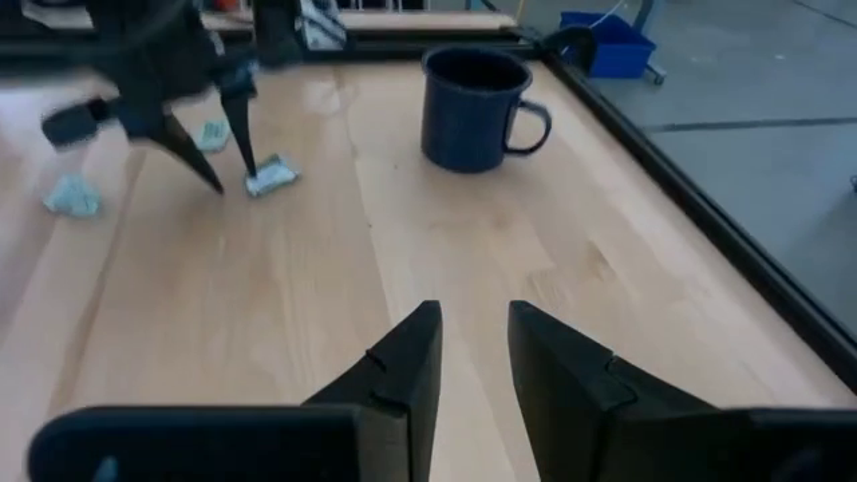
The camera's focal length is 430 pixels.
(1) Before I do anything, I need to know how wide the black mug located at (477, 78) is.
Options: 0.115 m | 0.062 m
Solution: 0.115 m
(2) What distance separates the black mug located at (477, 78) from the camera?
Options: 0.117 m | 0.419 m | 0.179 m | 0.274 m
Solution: 0.419 m
